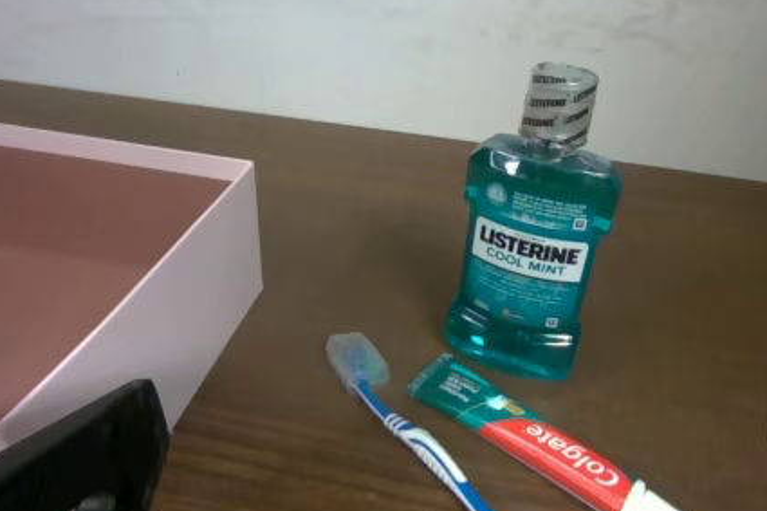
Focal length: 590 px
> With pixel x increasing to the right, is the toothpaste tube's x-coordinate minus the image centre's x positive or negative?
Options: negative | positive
positive
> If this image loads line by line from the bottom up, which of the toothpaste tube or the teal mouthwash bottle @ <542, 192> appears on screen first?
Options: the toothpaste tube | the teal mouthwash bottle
the toothpaste tube
